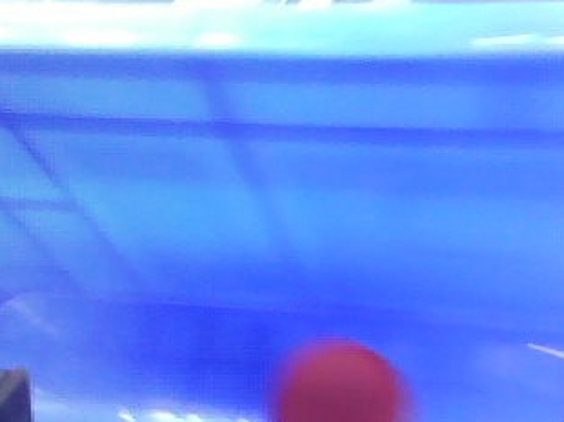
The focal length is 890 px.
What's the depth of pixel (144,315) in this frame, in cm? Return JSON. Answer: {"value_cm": 36.6}
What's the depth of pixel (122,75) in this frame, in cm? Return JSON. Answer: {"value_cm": 23.3}
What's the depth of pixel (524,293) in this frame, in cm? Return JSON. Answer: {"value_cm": 31.0}
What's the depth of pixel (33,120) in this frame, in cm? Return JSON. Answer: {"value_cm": 25.9}
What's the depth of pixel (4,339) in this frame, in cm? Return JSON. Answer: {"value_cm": 37.0}
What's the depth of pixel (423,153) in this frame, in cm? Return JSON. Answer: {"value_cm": 24.3}
